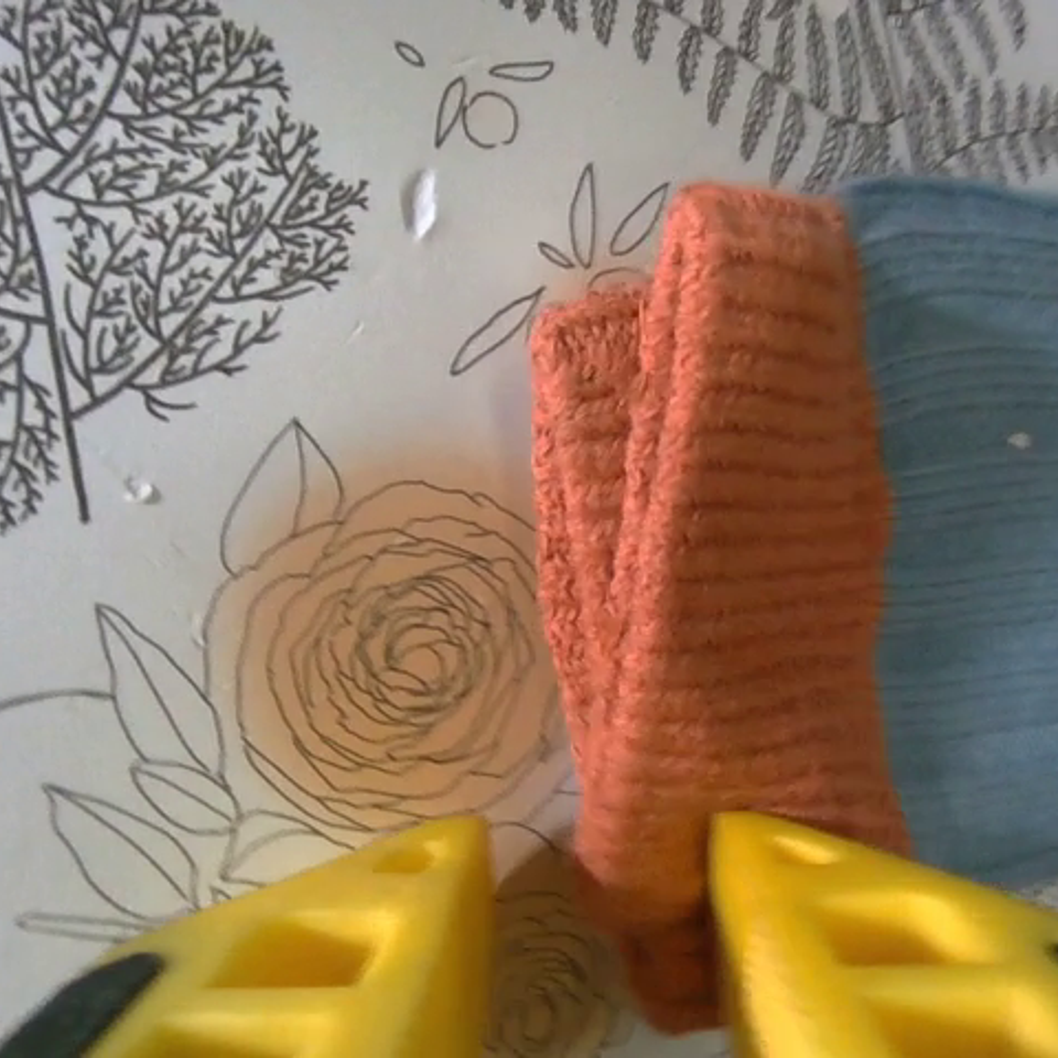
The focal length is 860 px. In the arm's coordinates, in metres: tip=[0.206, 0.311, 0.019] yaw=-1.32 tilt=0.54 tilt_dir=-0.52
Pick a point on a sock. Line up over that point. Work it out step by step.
Sock: pixel (915, 483)
Where the gripper would land: (601, 856)
Error right in the image ≈ 0.039 m
Error up in the image ≈ 0.040 m
Image right, in the arm's axes = (cos(yaw), sin(yaw)) = (cos(-1.32), sin(-1.32)) = (0.248, -0.969)
Image up, in the arm's axes = (-sin(yaw), cos(yaw)) = (0.969, 0.248)
Move = error right × image right + error up × image up = 0.039 × (0.248, -0.969) + 0.040 × (0.969, 0.248) = (0.048, -0.028) m
Goal = tip + move = (0.206, 0.311) + (0.048, -0.028) = (0.254, 0.283) m
Length of the move = √(0.048² + (-0.028)²) = 0.056 m
Already lined up (within 0.02 m)? 0.056 ≥ 0.02, so no
